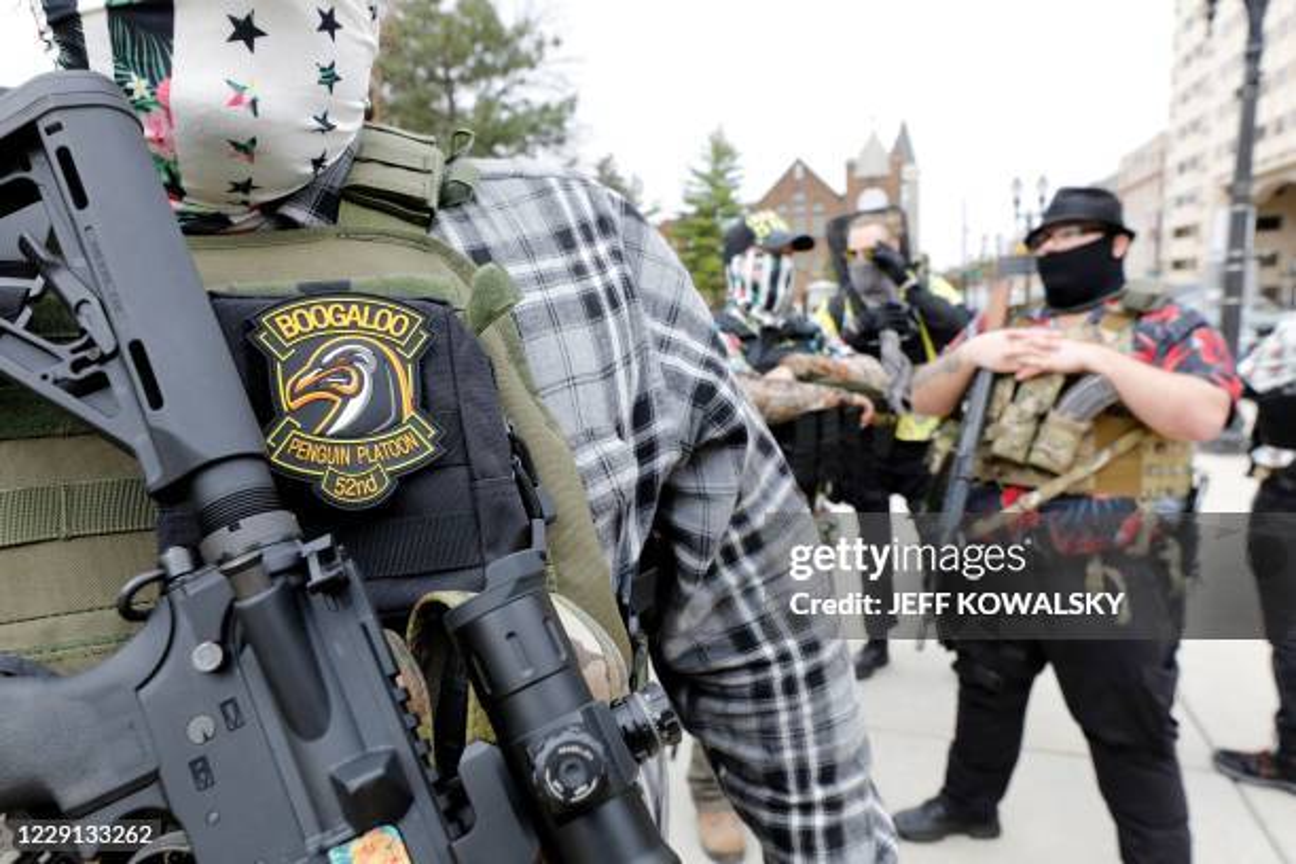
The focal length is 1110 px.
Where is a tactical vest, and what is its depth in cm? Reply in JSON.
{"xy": [1078, 435], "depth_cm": 253.9}
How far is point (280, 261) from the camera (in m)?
1.193
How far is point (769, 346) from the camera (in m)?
3.695
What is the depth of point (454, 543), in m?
1.144
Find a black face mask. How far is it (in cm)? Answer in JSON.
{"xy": [1081, 276], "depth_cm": 269.6}
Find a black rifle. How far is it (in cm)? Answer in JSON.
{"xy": [964, 458], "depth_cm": 277.3}
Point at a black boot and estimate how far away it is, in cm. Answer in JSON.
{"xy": [943, 822], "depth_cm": 287.8}
